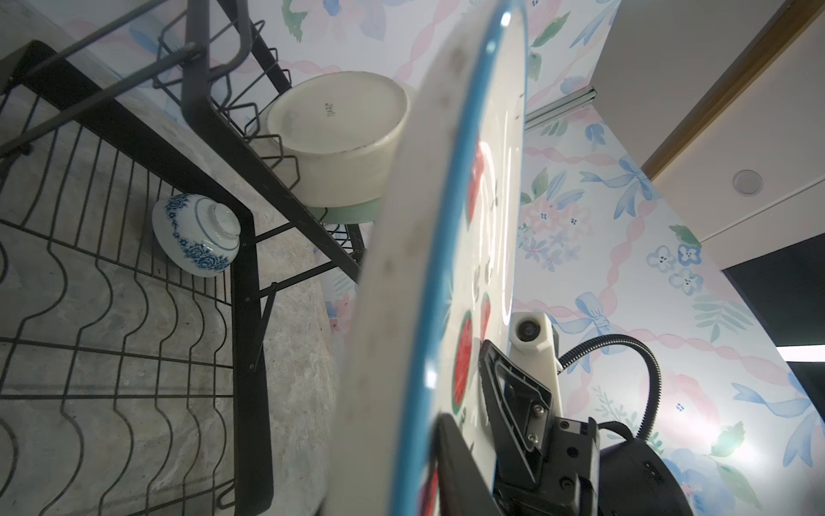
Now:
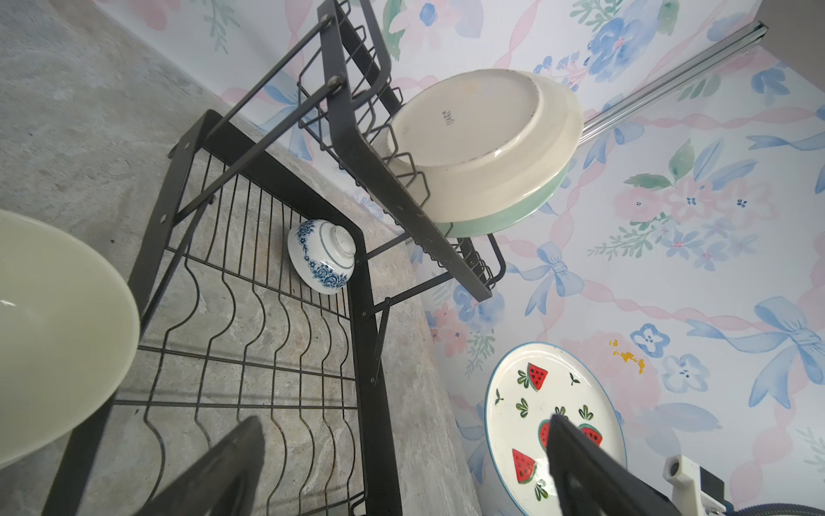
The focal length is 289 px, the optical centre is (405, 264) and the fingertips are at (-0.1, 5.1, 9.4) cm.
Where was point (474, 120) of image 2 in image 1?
[351, 117]
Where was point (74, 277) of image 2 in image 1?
out of view
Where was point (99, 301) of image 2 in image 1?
out of view
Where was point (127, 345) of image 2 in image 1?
out of view
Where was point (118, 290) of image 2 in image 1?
out of view
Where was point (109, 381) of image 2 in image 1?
out of view
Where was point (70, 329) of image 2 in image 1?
out of view
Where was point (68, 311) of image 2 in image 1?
out of view
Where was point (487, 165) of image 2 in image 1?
[357, 159]
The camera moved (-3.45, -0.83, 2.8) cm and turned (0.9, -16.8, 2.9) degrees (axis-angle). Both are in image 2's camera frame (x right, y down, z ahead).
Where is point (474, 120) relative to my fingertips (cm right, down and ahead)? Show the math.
Same point in image 1: (351, 117)
Lens distortion: small
Without the rotation = (351, 117) rotated by (-0.9, 16.8, -2.9) degrees = (429, 126)
Disparity in x = 429 - 474 = -45 px
Pixels from centre = 429 - 405 = 24 px
Depth = (focal length · move right - pixels from centre · move ahead) / disparity = (289 · (-3.45) - 24 · 2.8) / (-45) = (-997.05 - 67.2) / (-45) = -1064.25 / (-45) = 23.6 cm
Right of the camera ≈ 5.6 cm
Down from the camera ≈ -11.1 cm
From the fingertips = (right, down, depth) - fingertips = (5.6, -11.1, 23.6) - (-0.1, 5.1, 9.4) = (5.7, -16.2, 14.2) cm
Would closing now pinch that exact spot? no
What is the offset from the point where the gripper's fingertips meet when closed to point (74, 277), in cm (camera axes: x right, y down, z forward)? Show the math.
Same point in image 1: out of view, so can't triangulate
Depth by eye ≈ 16.0 cm
Right of the camera = (x - centre x) · depth / focal length = (74 - 405) · 16.0 / 289 = -18.3 cm
Down from the camera = (y - centre y) · depth / focal length = (277 - 264) · 16.0 / 289 = 0.7 cm
From the fingertips = (right, down, depth) - fingertips = (-18.3, 0.7, 16.0) - (-0.1, 5.1, 9.4) = (-18.2, -4.4, 6.6) cm
Would closing now pinch that exact spot? no
